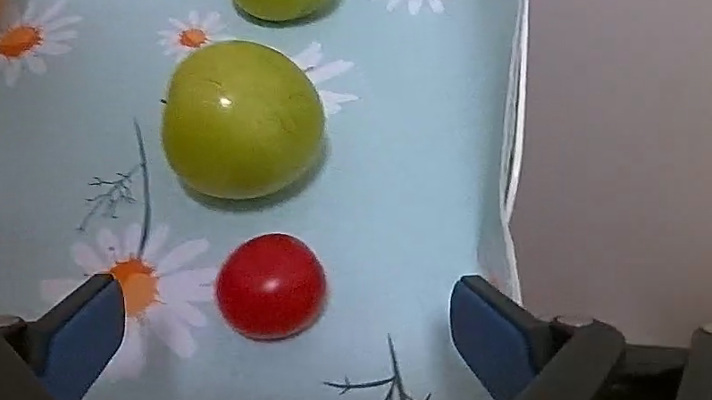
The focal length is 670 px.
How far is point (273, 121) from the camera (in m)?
0.215
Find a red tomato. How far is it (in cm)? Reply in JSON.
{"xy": [271, 290], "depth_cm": 19.5}
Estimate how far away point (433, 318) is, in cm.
20.8
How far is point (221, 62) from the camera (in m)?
0.222
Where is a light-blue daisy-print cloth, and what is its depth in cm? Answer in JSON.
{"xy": [37, 125], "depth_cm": 27.7}
